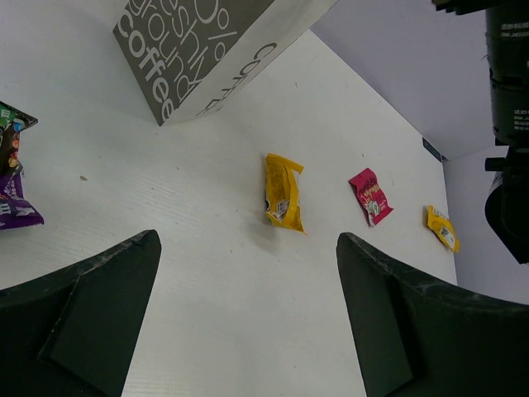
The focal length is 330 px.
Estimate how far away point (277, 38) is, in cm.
29.6
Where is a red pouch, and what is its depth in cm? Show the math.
Position in the image: (369, 194)
Endpoints: (358, 173), (382, 219)
Size in the image = √((382 - 358)² + (219 - 173)²) = 52 px
Actual size ≈ 10.2 cm
Distance = focal length · actual size / size in the image = 330 · 10.2 / 52 = 64.7 cm
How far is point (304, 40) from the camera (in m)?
0.644
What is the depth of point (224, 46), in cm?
28.0
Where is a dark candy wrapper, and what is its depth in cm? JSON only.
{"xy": [17, 212], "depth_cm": 25.6}
